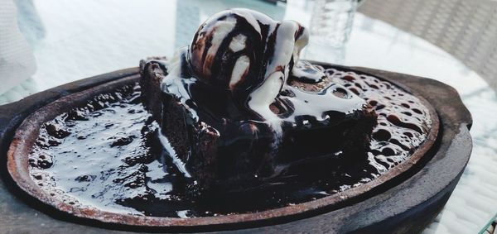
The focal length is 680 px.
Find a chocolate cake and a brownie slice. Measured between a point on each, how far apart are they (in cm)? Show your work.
Chocolate cake: at (251, 103), depth ≈ 30.1 cm
Brownie slice: at (248, 137), depth ≈ 29.0 cm
Offset across the image ≈ 1.5 cm
Depth offset = 30.1 - 29.0 = 1.1 cm
Distance = √(offset across the image² + depth offset²) = √(1.5² + 1.1²) = 1.9 cm
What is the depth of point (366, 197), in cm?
28.0
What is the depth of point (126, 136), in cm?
32.1
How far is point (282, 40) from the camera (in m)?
0.31
